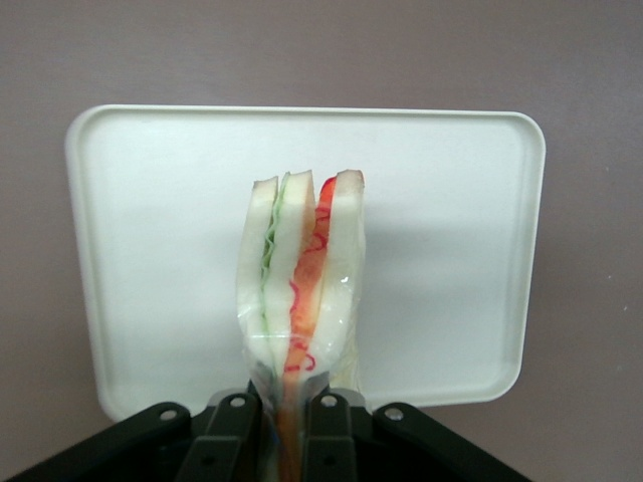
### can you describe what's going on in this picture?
a black gripper reaches in from the bottom of the frame with a wrapped sandwich between its jaws. behind the sandwich is a white rectangular tray with rounded corners, lying on a plain brownish-grey surface.

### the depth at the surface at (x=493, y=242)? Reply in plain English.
The estimated depth of the surface at (x=493, y=242) from the camera is 347mm.

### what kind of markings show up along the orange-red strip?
there are squiggly, bright pinkish-red marks running along it.

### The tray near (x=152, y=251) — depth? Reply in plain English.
Judging by eye, the tray near (x=152, y=251) is 314mm from the camera.

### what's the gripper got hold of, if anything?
a sandwich in clear wrap

